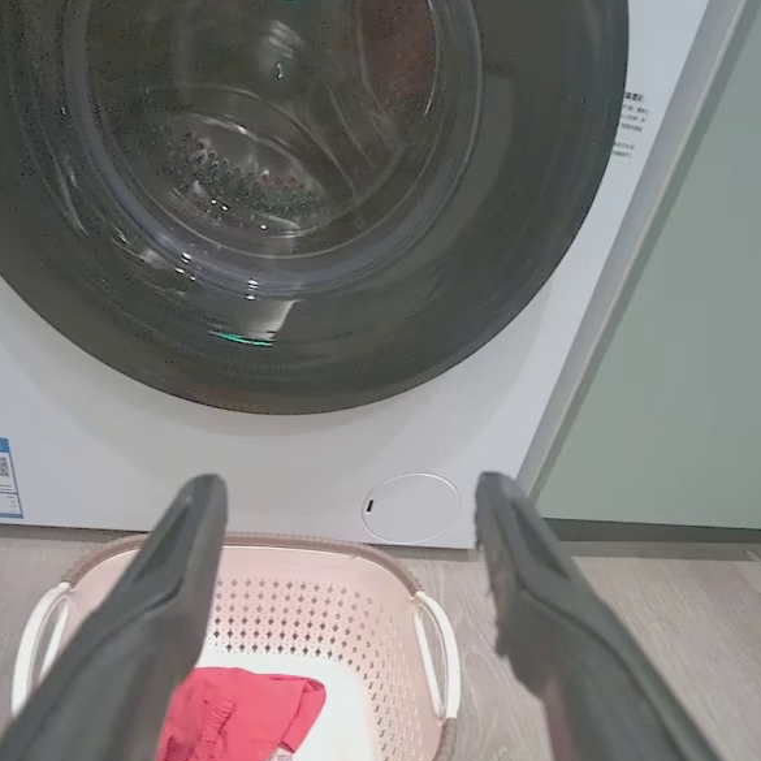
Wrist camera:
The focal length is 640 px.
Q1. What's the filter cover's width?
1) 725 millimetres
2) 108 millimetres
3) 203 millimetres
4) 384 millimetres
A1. 2

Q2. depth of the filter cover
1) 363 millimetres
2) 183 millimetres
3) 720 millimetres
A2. 3

